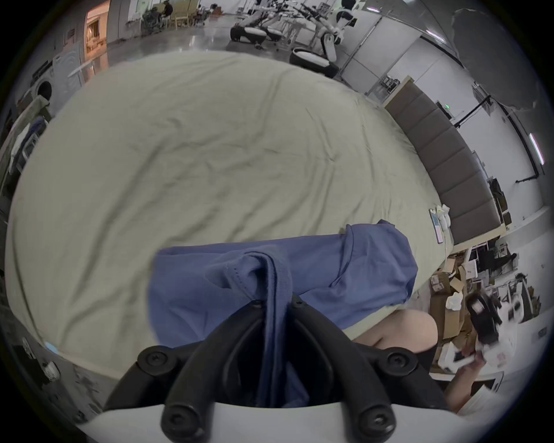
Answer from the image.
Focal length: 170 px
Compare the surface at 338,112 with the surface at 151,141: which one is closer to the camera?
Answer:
surface at 151,141
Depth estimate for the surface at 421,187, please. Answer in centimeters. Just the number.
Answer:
58.0
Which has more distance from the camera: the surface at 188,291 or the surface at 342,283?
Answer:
surface at 342,283
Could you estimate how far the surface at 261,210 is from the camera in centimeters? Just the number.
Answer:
25.1
